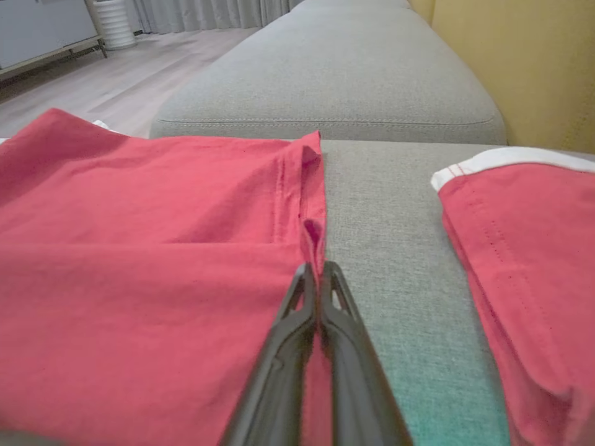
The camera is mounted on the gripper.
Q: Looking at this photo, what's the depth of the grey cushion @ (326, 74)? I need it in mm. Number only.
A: 488
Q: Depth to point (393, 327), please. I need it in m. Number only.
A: 0.124
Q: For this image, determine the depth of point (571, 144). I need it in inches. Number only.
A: 13.8
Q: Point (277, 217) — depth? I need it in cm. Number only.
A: 17.0
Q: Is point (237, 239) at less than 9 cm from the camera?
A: no
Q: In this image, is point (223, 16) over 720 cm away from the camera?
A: no
